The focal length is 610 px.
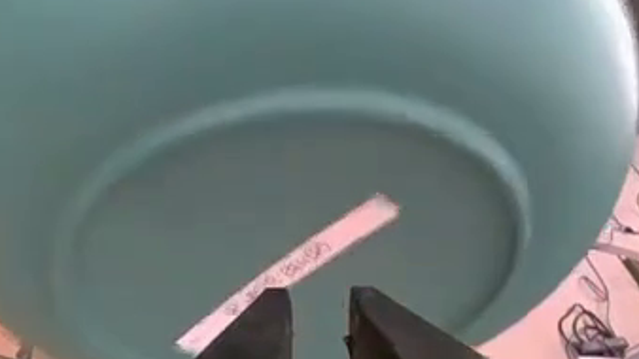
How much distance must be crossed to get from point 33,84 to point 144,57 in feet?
0.09

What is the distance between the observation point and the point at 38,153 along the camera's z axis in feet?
0.47

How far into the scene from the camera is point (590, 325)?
258.9cm

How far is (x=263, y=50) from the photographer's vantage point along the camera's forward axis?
0.13 metres

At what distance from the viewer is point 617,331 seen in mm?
2663

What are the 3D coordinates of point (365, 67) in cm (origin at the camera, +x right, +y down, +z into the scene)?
(1.0, -2.5, 13.8)

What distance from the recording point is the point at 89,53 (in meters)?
0.13

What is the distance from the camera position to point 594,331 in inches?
100.89

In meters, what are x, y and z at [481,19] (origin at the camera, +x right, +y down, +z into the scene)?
(0.036, -0.036, 0.144)

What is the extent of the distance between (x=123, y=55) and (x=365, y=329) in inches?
3.26

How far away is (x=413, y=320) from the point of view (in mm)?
90

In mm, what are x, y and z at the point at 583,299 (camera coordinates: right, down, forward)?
(1106, 512, 2716)

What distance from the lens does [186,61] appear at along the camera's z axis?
13.4 centimetres

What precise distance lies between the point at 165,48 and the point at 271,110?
2.7 cm

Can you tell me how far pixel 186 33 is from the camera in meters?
0.13
